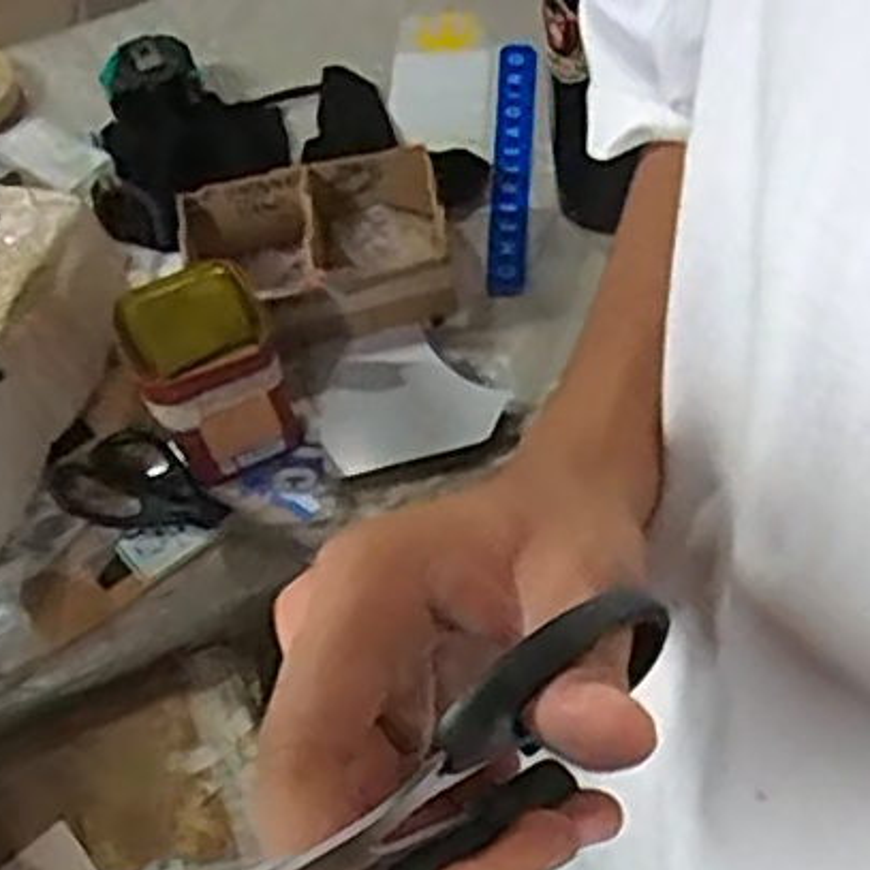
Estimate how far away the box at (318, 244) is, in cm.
81.9
